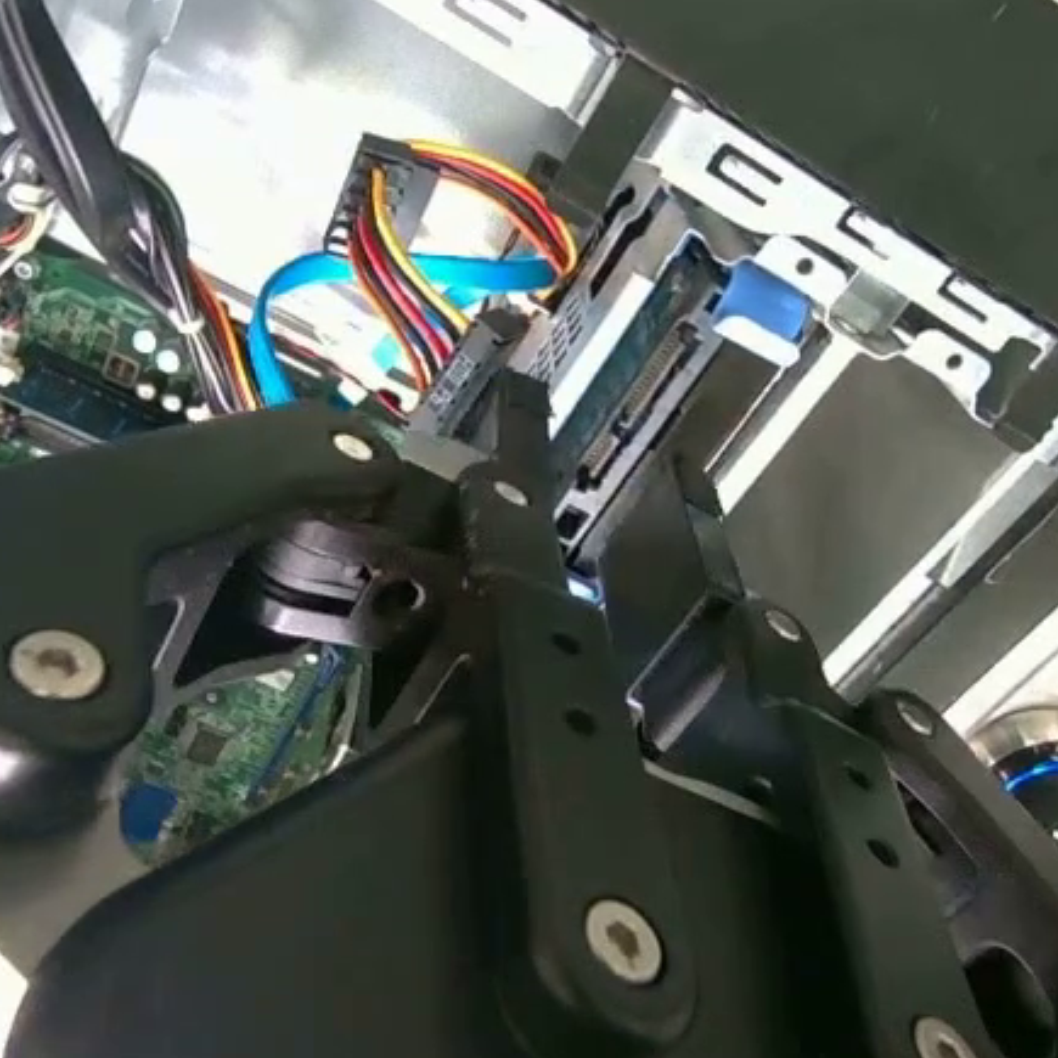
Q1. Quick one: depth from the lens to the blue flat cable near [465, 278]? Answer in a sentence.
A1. From the look of it, the blue flat cable near [465, 278] is 22.0 centimeters from the camera.

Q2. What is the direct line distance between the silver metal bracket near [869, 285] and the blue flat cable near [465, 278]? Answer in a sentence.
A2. The 3D distance between the silver metal bracket near [869, 285] and the blue flat cable near [465, 278] comes to 8.9 centimeters.

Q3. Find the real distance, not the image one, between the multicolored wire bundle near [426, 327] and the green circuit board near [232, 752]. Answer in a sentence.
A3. The Euclidean distance from the multicolored wire bundle near [426, 327] to the green circuit board near [232, 752] measures 32.3 centimeters.

